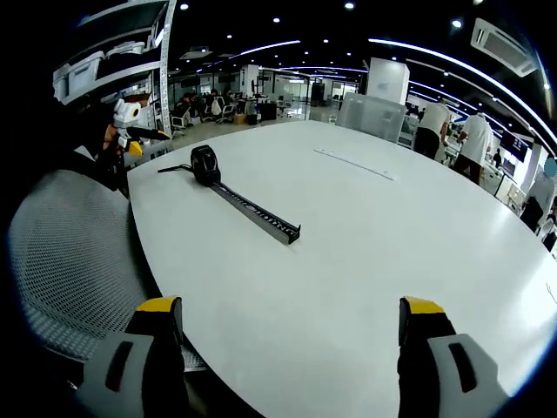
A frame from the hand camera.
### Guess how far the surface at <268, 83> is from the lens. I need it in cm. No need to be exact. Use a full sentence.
The surface at <268, 83> lies at roughly 513 cm from the camera.

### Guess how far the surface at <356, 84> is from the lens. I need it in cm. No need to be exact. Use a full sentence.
The surface at <356, 84> lies at roughly 479 cm from the camera.

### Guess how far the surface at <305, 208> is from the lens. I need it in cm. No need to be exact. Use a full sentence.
The surface at <305, 208> lies at roughly 35 cm from the camera.

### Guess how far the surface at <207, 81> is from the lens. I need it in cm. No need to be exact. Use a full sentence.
The surface at <207, 81> lies at roughly 475 cm from the camera.

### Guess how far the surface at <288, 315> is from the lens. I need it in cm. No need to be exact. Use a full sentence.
The surface at <288, 315> lies at roughly 19 cm from the camera.

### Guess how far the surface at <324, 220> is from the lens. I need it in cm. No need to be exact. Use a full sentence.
The surface at <324, 220> lies at roughly 33 cm from the camera.

